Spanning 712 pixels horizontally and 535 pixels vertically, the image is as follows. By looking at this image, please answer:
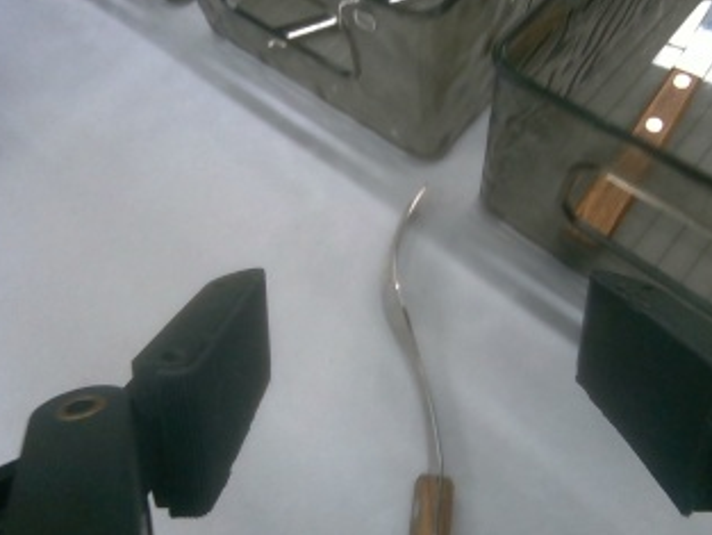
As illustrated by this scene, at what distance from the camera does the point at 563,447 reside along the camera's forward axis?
0.162 m

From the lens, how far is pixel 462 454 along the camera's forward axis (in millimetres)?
166

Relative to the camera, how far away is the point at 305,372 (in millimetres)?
185

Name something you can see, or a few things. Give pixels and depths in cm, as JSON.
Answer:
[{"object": "fork", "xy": [406, 324], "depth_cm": 18.7}]

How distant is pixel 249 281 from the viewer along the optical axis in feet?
0.299

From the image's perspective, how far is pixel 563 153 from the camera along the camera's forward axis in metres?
0.138

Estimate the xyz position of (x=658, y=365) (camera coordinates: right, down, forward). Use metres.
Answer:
(0.047, 0.015, 0.074)

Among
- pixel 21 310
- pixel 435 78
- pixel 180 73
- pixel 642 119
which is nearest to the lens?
pixel 435 78

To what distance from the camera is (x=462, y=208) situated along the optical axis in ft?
0.666

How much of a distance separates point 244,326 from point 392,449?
0.105 metres

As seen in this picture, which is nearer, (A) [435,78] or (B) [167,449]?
(B) [167,449]

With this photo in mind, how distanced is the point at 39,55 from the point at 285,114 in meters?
0.151

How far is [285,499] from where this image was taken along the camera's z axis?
169 millimetres

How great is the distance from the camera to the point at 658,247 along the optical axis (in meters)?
0.180

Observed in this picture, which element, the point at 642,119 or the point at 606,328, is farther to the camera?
the point at 642,119

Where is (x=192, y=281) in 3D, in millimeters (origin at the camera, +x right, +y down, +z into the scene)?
(-67, 6, 207)

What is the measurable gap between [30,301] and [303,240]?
11.8 centimetres
